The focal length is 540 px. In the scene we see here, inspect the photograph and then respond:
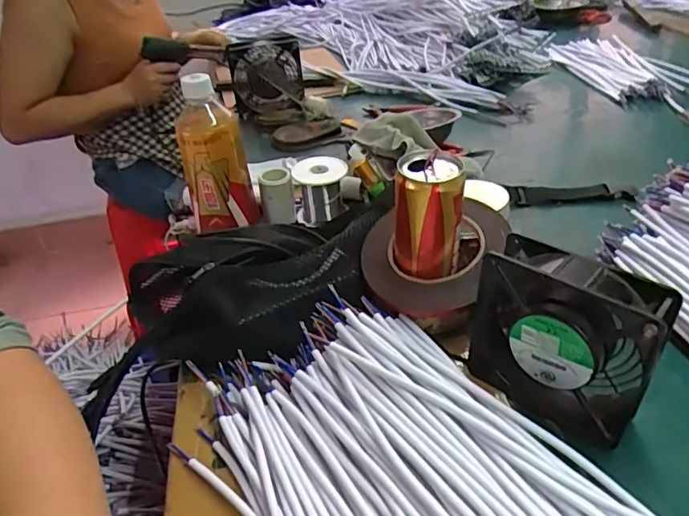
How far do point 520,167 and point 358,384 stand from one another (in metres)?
0.488

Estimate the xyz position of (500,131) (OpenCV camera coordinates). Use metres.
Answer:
(0.247, -0.202, 0.855)

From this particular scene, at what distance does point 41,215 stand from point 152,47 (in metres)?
1.176

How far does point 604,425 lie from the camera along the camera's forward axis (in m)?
0.372

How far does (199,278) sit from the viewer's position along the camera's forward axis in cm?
48.3

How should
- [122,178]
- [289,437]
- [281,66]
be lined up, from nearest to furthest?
[289,437], [281,66], [122,178]

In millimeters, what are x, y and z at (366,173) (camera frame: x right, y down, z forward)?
(24, -95, 604)

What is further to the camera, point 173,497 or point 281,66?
point 281,66

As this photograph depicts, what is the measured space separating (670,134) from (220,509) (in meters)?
0.795

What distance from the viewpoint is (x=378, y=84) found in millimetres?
1011

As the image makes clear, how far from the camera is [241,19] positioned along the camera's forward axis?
1393 millimetres

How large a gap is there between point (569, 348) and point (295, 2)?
55.23 inches

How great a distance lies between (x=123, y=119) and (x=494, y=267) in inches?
38.85

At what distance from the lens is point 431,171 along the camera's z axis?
0.435 meters

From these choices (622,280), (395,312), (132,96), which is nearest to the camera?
(622,280)

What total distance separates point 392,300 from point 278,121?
20.32 inches

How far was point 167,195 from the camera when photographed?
120.5cm

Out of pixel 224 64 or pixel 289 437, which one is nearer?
pixel 289 437

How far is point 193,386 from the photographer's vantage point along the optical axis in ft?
1.489

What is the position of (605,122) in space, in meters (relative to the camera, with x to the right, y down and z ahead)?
(0.409, -0.211, 0.840)

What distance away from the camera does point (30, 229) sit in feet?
6.572

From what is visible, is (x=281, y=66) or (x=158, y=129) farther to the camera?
(x=158, y=129)

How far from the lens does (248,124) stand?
3.046ft
